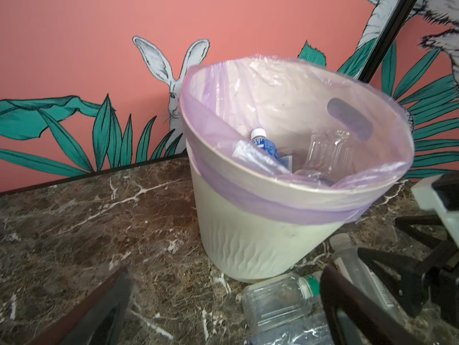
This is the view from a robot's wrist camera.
Q1. gripper right or left of the bottle located at (354, 270)?
A1. Left

Q2. Is the blue label located at (266, 143) found to the left or right of the bottle located at (354, 270) in this wrist-cam image?
A2. Left

Q3. Going by the picture alone, is the blue label located at (266, 143) up or down from the bottle located at (354, 270)? One word.
A3. Up

